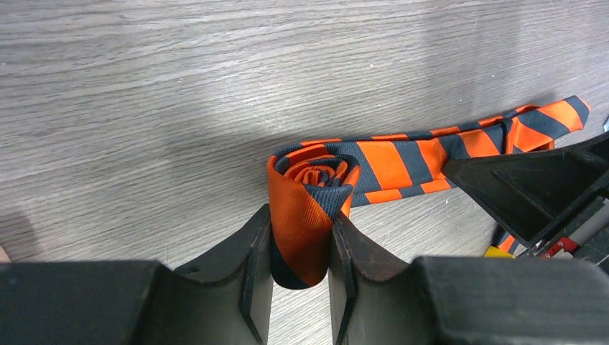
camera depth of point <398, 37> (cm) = 19.6
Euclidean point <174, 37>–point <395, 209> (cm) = 18.4
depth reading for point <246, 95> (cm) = 15.6
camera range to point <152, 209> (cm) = 14.6
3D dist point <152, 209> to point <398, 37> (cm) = 17.5
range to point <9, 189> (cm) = 11.7
